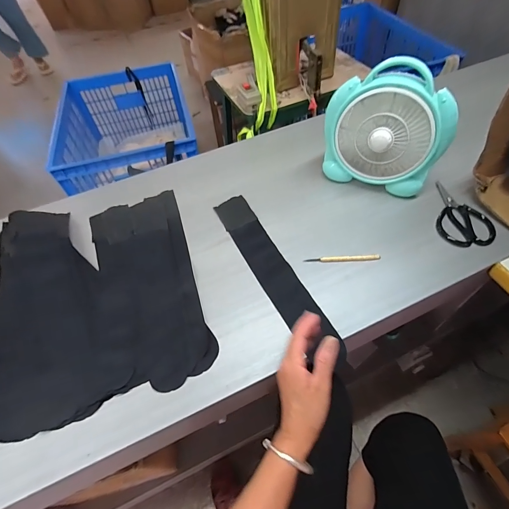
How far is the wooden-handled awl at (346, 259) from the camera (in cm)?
60.6
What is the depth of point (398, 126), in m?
0.587
